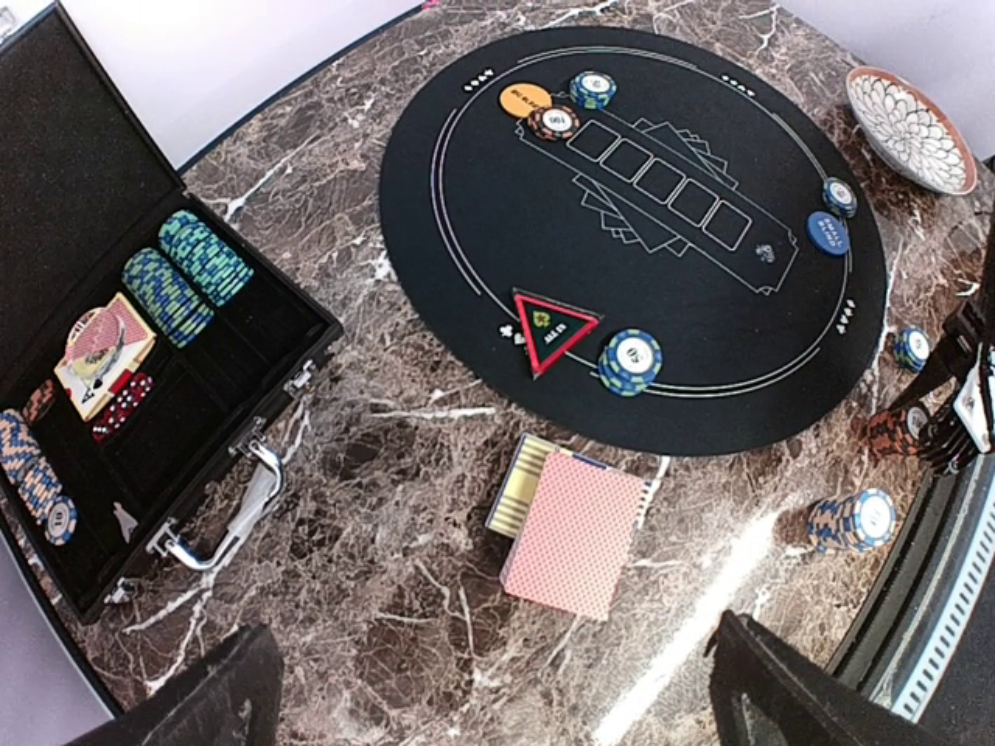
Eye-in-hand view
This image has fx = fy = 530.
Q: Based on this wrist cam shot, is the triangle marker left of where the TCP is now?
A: no
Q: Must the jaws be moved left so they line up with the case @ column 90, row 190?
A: yes
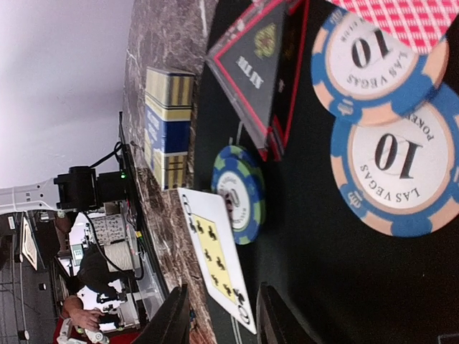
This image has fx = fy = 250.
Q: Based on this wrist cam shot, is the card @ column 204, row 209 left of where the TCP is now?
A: yes
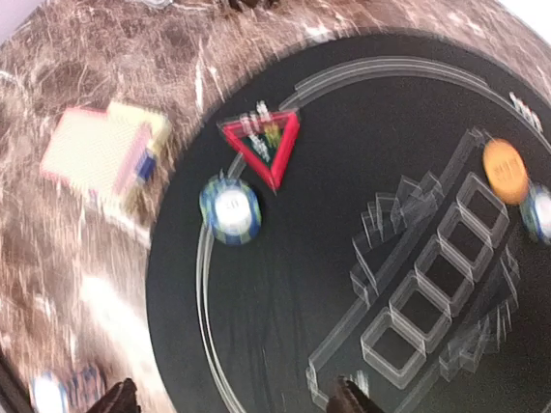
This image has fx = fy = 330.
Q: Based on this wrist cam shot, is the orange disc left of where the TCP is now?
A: no
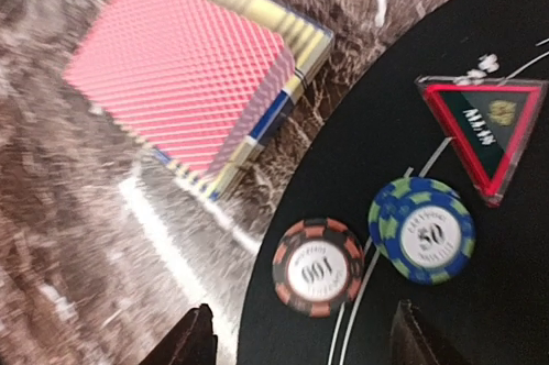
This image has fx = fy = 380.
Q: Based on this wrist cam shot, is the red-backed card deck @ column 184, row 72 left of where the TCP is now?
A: yes
